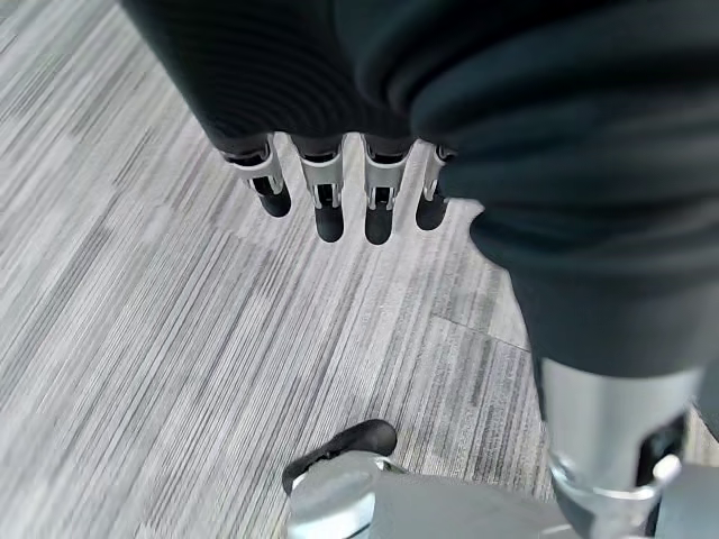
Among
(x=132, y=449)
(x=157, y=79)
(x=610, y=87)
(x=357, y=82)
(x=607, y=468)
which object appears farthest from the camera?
(x=157, y=79)

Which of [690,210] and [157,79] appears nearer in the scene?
[690,210]

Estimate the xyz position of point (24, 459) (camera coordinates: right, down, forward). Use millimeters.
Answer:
(-462, 228, 464)

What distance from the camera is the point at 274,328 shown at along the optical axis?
0.56 metres

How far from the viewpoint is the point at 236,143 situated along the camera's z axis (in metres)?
0.10

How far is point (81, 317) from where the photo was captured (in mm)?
525

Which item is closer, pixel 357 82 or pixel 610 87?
pixel 610 87

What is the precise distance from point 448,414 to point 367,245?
313mm

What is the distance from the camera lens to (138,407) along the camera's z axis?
50.5cm

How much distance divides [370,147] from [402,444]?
514mm

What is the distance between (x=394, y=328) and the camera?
58.6cm

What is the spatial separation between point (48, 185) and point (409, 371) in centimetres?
65.9

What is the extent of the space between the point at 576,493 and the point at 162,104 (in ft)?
2.59

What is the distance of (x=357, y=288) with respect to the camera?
1.955 feet

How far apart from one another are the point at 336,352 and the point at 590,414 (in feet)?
1.65

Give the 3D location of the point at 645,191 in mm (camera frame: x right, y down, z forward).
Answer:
(36, -13, 46)

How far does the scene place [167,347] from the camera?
531mm

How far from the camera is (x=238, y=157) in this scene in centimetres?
12.0

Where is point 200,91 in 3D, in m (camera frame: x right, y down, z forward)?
(-0.035, -0.041, 0.073)

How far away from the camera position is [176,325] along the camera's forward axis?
54.1 cm

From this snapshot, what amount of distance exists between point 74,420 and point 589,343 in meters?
0.64

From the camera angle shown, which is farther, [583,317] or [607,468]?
[607,468]

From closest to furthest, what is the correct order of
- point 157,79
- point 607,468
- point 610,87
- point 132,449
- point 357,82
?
point 610,87, point 357,82, point 607,468, point 132,449, point 157,79
